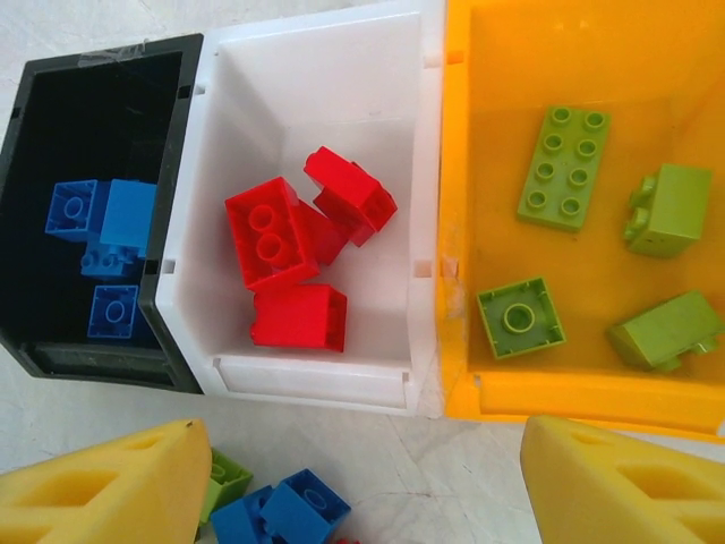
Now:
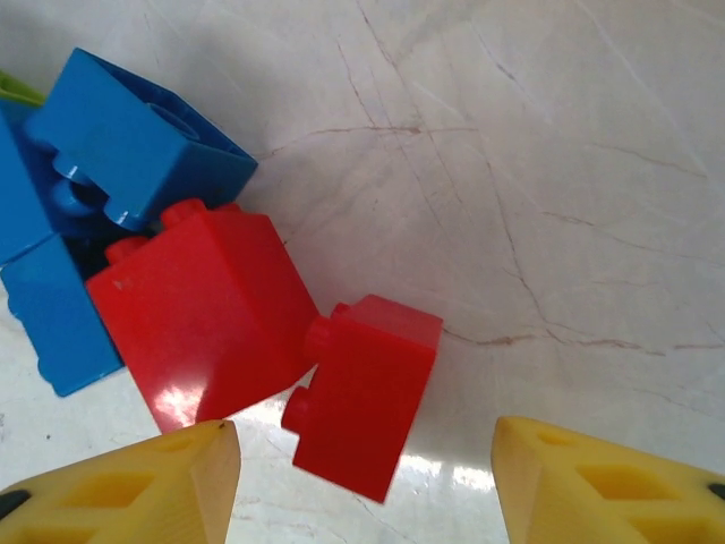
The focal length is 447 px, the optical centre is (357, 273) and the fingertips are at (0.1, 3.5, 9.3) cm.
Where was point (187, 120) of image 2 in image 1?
[319, 491]
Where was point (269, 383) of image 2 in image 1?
out of view
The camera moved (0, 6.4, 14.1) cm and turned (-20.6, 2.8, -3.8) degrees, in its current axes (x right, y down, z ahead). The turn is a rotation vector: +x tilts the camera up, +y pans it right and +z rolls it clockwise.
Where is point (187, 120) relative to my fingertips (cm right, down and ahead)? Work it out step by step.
Match in image 1: (319, 491)
Lens distortion: small
Without the rotation = (319, 491) rotated by (20.6, -2.8, 3.8) degrees = (293, 313)
Shift in y = 313 − 120 = 193 px
Pixels from centre = 313 − 273 = 40 px
Depth = (focal length × move down − pixels from centre × move ahead) ÷ shift = (447 × 6.4 − 40 × 14.1) ÷ 193 = (2860.8 − 564) ÷ 193 = 2296.8 ÷ 193 = 11.9 cm
Right of the camera = (x − centre x) × depth ÷ focal length = (187 − 357) × 11.9 ÷ 447 = -4.5 cm
Down from the camera = (y − centre y) × depth ÷ focal length = (120 − 273) × 11.9 ÷ 447 = -4.1 cm
Offset = (right, down, depth) − fingertips = (-4.5, -4.1, 11.9) − (0.1, 3.5, 9.3) = (-4.6, -7.6, 2.6) cm
Between the fingers? no
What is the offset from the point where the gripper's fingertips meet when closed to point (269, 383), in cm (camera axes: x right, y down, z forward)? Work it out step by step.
Match in image 1: out of view, so can't triangulate
Depth ≈ 8.5 cm
Right of the camera = (x − centre x) × depth ÷ focal length = (269 − 357) × 8.5 ÷ 447 = -1.7 cm
Down from the camera = (y − centre y) × depth ÷ focal length = (383 − 273) × 8.5 ÷ 447 = 2.1 cm
Offset = (right, down, depth) − fingertips = (-1.7, 2.1, 8.5) − (0.1, 3.5, 9.3) = (-1.8, -1.4, -0.8) cm
Between the fingers? maybe
